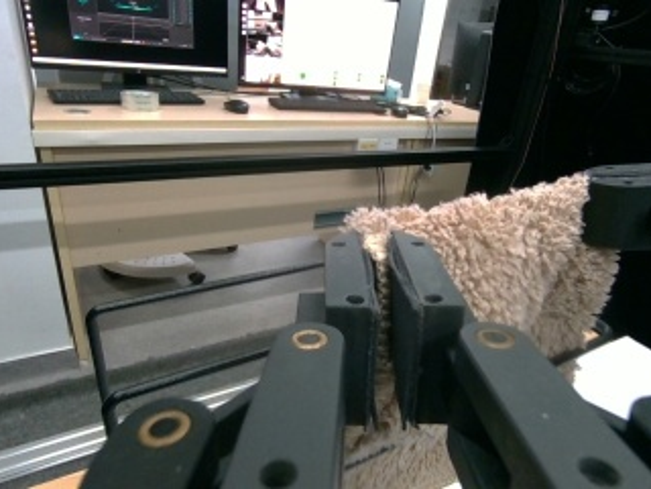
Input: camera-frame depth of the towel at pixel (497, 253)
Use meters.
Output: The towel at pixel (497, 253) sits about 0.155 m away.
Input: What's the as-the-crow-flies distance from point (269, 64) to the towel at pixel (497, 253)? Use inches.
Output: It's about 64.6 in.
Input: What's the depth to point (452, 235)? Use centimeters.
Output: That's 15.1 cm.
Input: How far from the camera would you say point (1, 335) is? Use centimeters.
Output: Point (1, 335) sits about 118.8 cm away.
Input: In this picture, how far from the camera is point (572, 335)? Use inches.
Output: That's 7.0 in.
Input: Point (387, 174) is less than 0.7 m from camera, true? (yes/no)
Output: no
